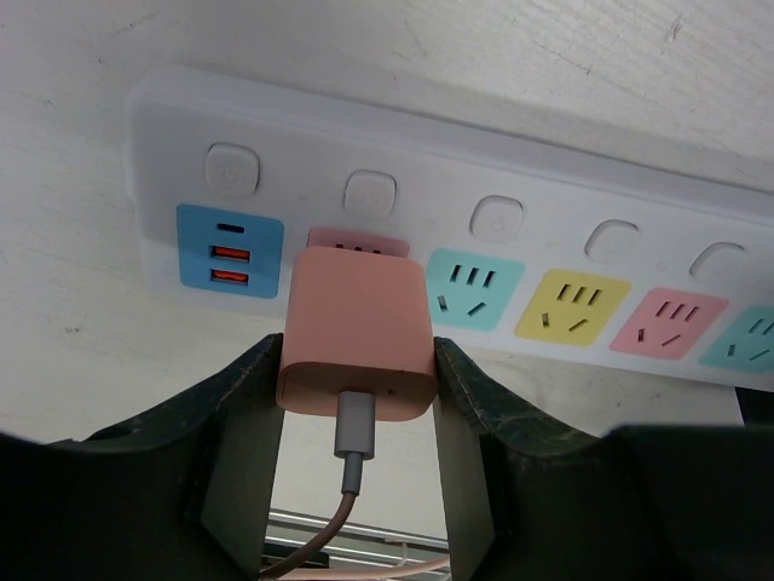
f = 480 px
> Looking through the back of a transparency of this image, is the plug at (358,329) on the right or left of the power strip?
right
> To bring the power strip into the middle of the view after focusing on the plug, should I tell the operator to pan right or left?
right
